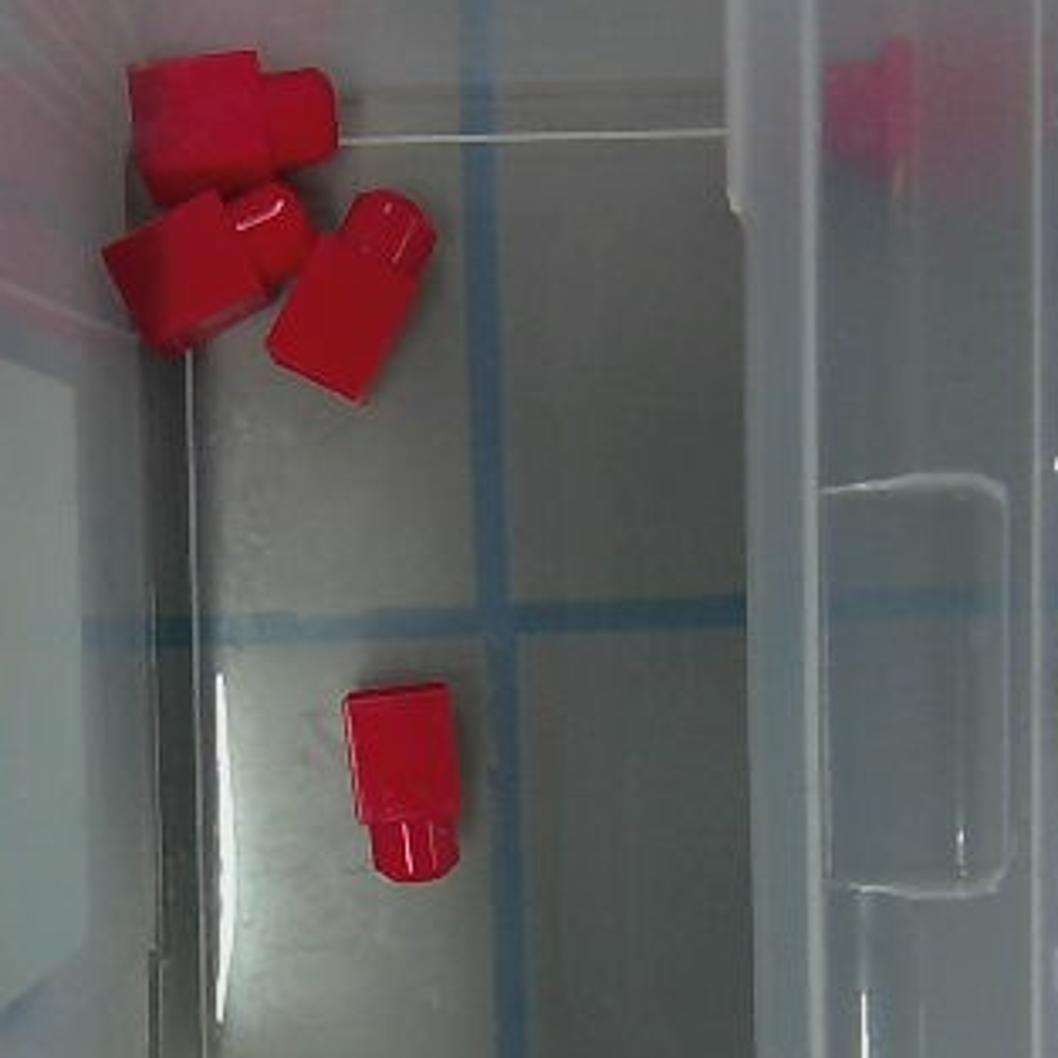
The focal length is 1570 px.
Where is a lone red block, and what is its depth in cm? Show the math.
Position in the image: (407, 775)
Endpoints: (397, 688), (417, 883)
Apparent span = √((417 − 397)² + (883 − 688)²) = 196 px
True span ≈ 5.8 cm
Depth = focal length × true span / apparent span = 1570 × 5.8 / 196 = 46.5 cm
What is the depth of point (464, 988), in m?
0.495
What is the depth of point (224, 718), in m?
0.489
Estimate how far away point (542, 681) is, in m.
0.485
